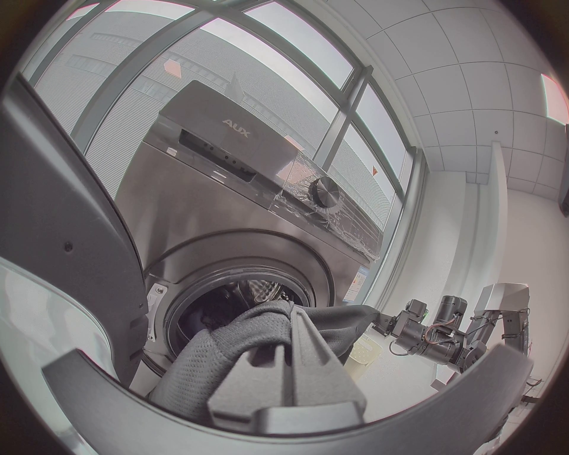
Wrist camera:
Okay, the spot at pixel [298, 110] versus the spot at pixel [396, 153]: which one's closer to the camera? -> The spot at pixel [298, 110]
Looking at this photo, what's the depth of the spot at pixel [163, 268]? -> ~19.2 centimeters
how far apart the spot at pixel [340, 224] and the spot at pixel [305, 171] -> ~13.1 centimeters
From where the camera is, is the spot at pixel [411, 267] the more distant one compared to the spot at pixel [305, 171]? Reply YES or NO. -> YES
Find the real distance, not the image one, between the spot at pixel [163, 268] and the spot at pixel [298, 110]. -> ~136.7 centimeters
